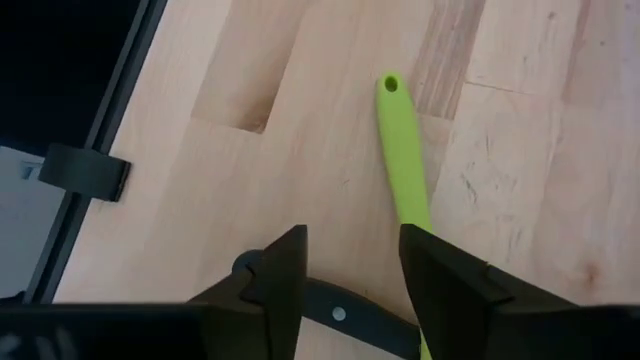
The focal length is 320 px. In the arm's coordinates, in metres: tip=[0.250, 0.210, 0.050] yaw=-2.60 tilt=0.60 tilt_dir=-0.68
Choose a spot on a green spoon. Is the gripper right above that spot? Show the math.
Green spoon: pixel (404, 164)
Going straight down, the gripper lands at: (368, 237)
Gap right in the image ≈ 0.018 m
Gap up in the image ≈ 0.031 m
Image right, in the arm's axes = (cos(yaw), sin(yaw)) = (cos(-2.60), sin(-2.60)) = (-0.857, -0.516)
Image up, in the arm's axes = (-sin(yaw), cos(yaw)) = (0.516, -0.857)
Move = gap right * image right + gap up * image up = 0.018 * (-0.857, -0.516) + 0.031 * (0.516, -0.857) = (0.001, -0.036) m
New position = tip + move = (0.250, 0.210) + (0.001, -0.036) = (0.251, 0.174) m
Distance to move = sqrt(0.001^2 + (-0.036)^2) = 0.036 m
Lined up (within 0.02 m)? 0.036 >= 0.02, so no
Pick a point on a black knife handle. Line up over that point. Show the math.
Black knife handle: pixel (340, 312)
Going straight down, the gripper lands at: (368, 237)
Gap right in the image ≈ -0.011 m
Gap up in the image ≈ -0.032 m
Image right, in the arm's axes = (cos(yaw), sin(yaw)) = (cos(-2.60), sin(-2.60)) = (-0.857, -0.516)
Image up, in the arm's axes = (-sin(yaw), cos(yaw)) = (0.516, -0.857)
Move = gap right * image right + gap up * image up = -0.011 * (-0.857, -0.516) + (-0.032) * (0.516, -0.857) = (-0.007, 0.033) m
New position = tip + move = (0.250, 0.210) + (-0.007, 0.033) = (0.243, 0.243) m
Distance to move = sqrt((-0.007)^2 + 0.033^2) = 0.034 m
Lined up already (within 0.02 m)? 0.034 >= 0.02, so no
